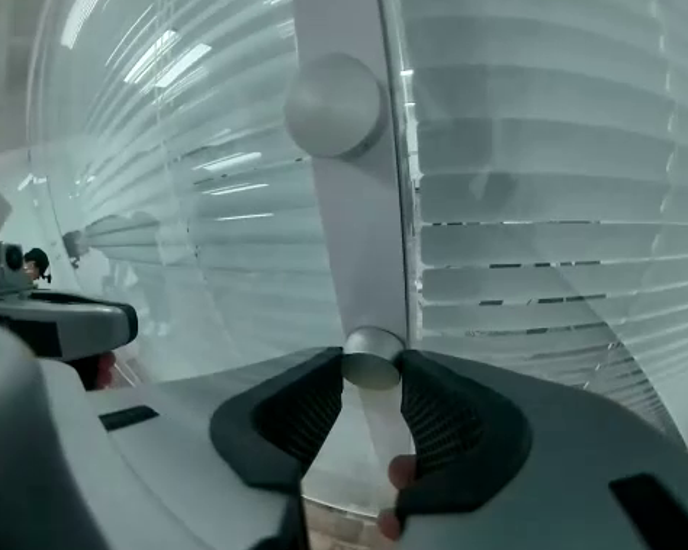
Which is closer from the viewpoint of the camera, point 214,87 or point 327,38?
point 327,38

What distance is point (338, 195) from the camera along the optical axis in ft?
0.280

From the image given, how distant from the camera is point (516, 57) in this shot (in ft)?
0.178

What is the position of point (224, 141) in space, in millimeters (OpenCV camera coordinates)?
(-89, -92, 133)

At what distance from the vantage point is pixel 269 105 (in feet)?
0.360

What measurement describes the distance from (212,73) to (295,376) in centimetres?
20.1

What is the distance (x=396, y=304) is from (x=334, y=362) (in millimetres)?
40

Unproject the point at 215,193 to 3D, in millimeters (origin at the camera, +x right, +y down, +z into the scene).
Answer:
(-103, -61, 157)

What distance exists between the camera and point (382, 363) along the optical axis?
0.100 metres

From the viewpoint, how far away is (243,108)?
116 millimetres

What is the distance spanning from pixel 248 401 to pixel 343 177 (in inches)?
3.29

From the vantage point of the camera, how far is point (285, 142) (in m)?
0.118

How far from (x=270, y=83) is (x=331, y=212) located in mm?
99

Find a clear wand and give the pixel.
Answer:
[373, 363]

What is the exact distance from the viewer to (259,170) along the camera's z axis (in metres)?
0.132

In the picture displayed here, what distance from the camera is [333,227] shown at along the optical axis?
93mm

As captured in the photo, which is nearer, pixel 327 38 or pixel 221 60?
pixel 327 38

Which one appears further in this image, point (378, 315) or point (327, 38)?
point (378, 315)
